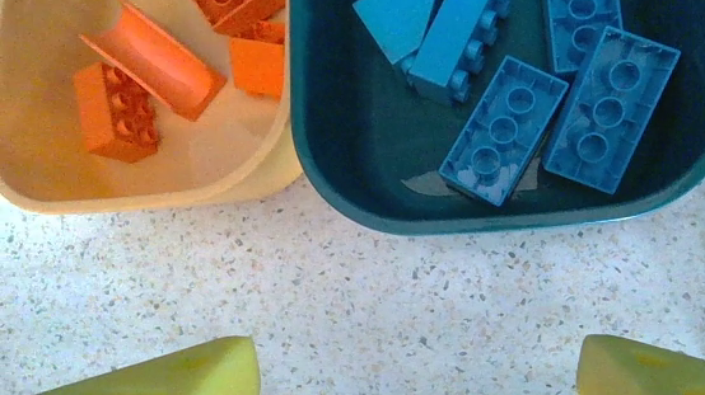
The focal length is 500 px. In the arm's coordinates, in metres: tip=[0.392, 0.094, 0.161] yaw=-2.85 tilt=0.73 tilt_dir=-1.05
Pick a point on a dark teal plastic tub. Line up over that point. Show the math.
Dark teal plastic tub: pixel (344, 19)
Spot straight below the gripper: (477, 324)
Error right in the image ≈ -0.059 m
Error up in the image ≈ 0.149 m
Image right, in the arm's axes = (cos(yaw), sin(yaw)) = (cos(-2.85), sin(-2.85)) = (-0.958, -0.287)
Image up, in the arm's axes = (-sin(yaw), cos(yaw)) = (0.287, -0.958)
Move = error right × image right + error up × image up = -0.059 × (-0.958, -0.287) + 0.149 × (0.287, -0.958) = (0.099, -0.126) m
Goal = tip + move = (0.392, 0.094) + (0.099, -0.126) = (0.491, -0.032) m
Distance to move = √(0.099² + (-0.126)²) = 0.160 m
Lined up to begin with (within 0.02 m)? 0.160 ≥ 0.02, so no
